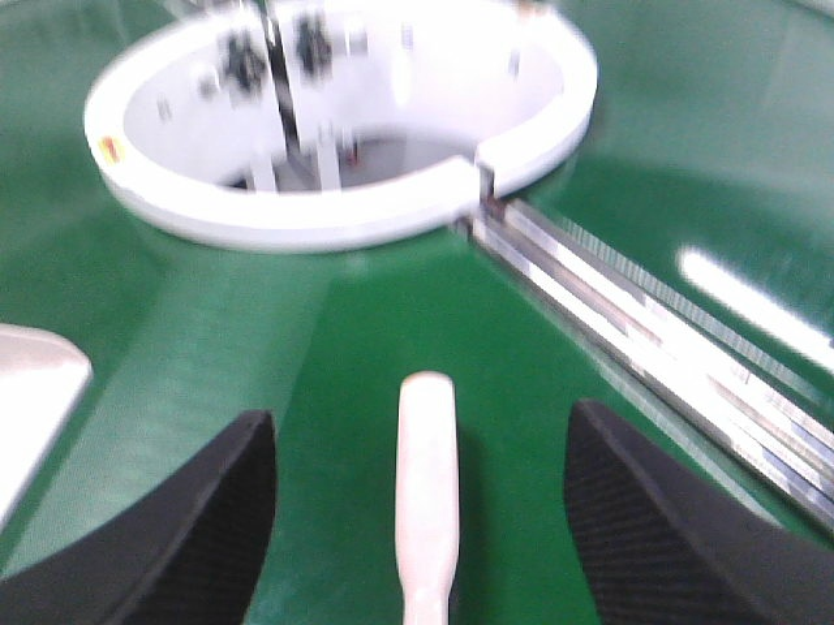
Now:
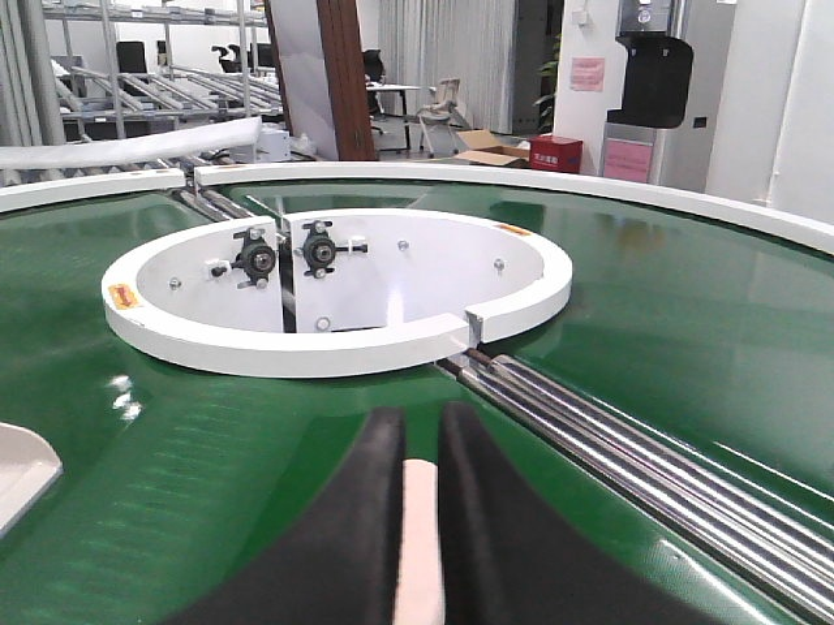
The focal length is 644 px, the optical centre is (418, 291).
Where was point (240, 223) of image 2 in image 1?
[223, 24]
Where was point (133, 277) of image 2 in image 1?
[119, 123]
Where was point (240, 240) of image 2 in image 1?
[226, 51]
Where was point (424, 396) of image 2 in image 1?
[435, 262]
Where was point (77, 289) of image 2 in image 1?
[64, 124]
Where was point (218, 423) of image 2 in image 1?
[233, 307]
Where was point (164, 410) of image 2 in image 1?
[178, 293]
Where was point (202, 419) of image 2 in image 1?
[217, 302]
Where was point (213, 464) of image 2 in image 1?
[234, 356]
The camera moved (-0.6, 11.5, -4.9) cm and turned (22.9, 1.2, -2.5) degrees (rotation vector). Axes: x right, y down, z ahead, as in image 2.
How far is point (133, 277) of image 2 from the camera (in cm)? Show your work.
Match in image 1: (119, 123)
Lens distortion: small
Without the rotation = (119, 123) rotated by (-22.9, -1.2, 2.5) degrees = (112, 371)
Parallax in y = 371 - 277 = 94 px
Pixels from centre = 371 - 291 = 80 px
Depth = (focal length × move down - pixels from centre × move ahead) / parallax = (644 × 11.5 - 80 × (-4.9)) / 94 = (7406 - (-392)) / 94 = 7798 / 94 = 83.0 cm
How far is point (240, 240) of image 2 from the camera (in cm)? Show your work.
Match in image 1: (226, 51)
Lens distortion: small
Without the rotation = (226, 51) rotated by (-22.9, -1.2, 2.5) degrees = (229, 310)
Parallax in y = 310 - 240 = 70 px
Pixels from centre = 310 - 291 = 19 px
Depth = (focal length × move down - pixels from centre × move ahead) / parallax = (644 × 11.5 - 19 × (-4.9)) / 70 = (7406 - (-93.1)) / 70 = 7499.1 / 70 = 107.1 cm
